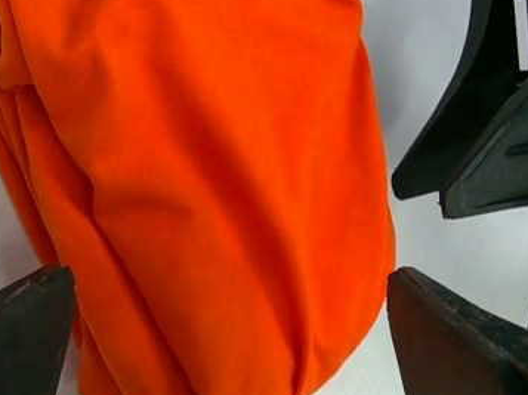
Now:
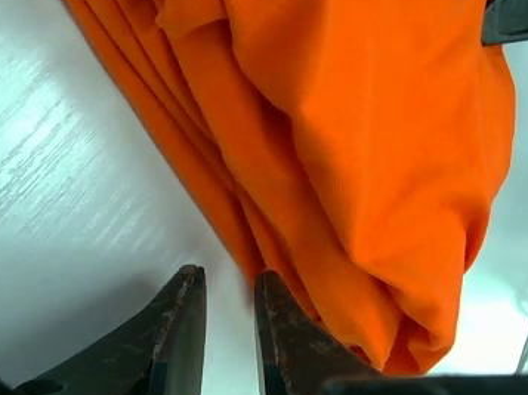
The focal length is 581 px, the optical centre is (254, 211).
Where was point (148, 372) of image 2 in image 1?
on the gripper
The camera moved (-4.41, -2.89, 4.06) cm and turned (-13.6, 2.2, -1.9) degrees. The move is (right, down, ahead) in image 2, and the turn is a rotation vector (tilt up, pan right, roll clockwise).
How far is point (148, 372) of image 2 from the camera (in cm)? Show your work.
Same point in image 1: it moves with the camera, so can't triangulate
Depth by eye ≈ 8.0 cm
